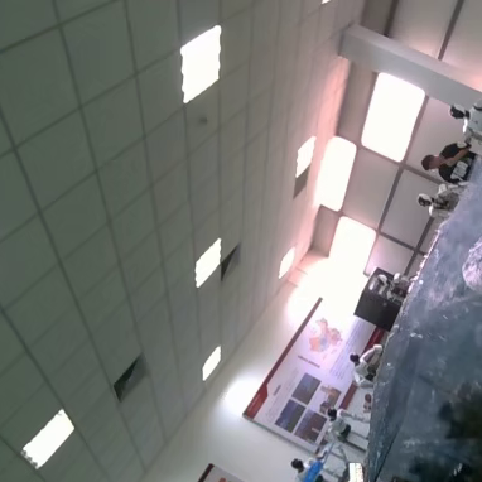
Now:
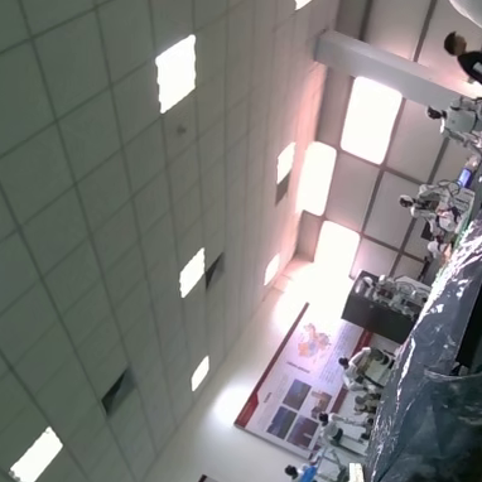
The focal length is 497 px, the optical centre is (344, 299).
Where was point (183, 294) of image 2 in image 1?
[198, 284]
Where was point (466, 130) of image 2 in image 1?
out of view
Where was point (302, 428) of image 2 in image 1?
[310, 422]
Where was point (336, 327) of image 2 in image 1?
[348, 323]
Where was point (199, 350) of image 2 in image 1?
[212, 339]
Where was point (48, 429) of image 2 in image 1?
[61, 411]
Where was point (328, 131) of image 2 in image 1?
[349, 127]
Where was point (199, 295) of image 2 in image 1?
[214, 286]
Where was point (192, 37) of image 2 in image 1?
[218, 27]
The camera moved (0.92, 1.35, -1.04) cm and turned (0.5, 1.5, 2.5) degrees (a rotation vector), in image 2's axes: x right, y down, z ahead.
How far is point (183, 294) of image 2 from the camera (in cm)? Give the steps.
In image 1: (198, 284)
Lens distortion: small
With the camera's turn undone = (198, 284) rotated by (-0.5, -1.5, -2.5) degrees = (183, 295)
Disparity in y = 295 − 294 = 1 px, too small to triangulate
Depth by eye ≈ 646.1 cm
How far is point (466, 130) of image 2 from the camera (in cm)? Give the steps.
In image 1: out of view, so can't triangulate
Depth by eye ≈ 542.1 cm
